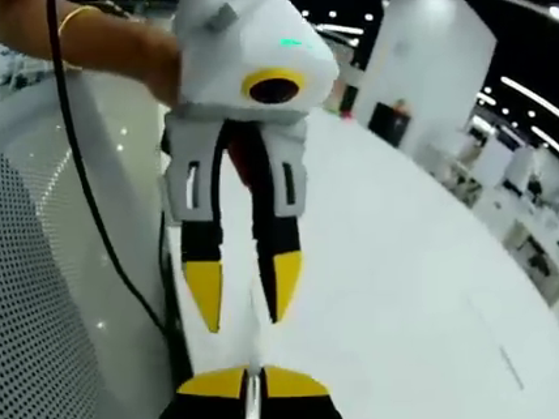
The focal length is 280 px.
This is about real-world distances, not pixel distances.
The vector from the point at (388,80) to the point at (472,341) has a length of 276.6 cm.
The 3D distance between the point at (446,208) and the point at (170,119) comes to 106.7 cm.
The vector from the point at (371,311) to the point at (199,350) has a length of 26.4 cm.
The estimated depth of the point at (170,119) from the camera is 13.9 cm.
The point at (371,311) is at a depth of 39.1 cm.
Of the point at (446,208) and the point at (199,350), the more remote from the camera is the point at (446,208).
